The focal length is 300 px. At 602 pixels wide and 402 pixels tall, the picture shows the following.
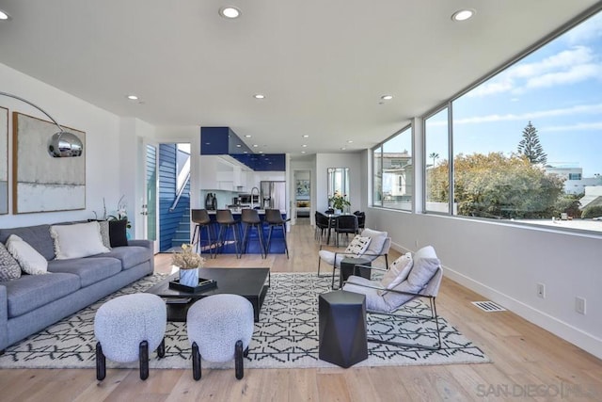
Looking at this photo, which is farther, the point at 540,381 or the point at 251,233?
the point at 251,233

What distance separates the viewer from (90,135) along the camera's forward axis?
495 cm

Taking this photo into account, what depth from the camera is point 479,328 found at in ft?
9.37

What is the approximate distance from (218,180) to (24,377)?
4.80m

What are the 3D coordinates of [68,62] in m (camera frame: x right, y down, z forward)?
(-2.59, -1.54, 3.35)

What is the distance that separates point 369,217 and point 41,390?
869 centimetres

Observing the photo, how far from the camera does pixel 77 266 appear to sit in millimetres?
3260

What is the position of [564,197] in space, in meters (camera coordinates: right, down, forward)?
(2.49, -0.04, 2.85)

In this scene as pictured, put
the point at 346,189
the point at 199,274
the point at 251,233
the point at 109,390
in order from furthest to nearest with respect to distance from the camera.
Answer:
the point at 346,189, the point at 251,233, the point at 199,274, the point at 109,390

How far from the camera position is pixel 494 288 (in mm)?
3547

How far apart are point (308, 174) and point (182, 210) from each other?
8600 millimetres

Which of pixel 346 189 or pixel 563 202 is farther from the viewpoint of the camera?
pixel 346 189

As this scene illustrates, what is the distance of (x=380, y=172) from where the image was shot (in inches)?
347

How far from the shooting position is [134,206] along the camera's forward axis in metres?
5.75

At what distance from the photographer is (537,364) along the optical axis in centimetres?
223

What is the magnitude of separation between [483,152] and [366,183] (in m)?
6.10

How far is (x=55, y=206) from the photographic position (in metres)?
4.14

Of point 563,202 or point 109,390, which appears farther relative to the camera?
point 563,202

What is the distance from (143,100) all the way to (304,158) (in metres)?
7.95

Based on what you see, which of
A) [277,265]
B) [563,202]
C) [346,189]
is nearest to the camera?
[563,202]

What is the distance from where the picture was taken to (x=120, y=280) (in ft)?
12.7

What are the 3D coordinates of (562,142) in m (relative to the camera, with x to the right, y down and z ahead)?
(2.48, -0.55, 2.86)

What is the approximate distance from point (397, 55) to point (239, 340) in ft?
10.2
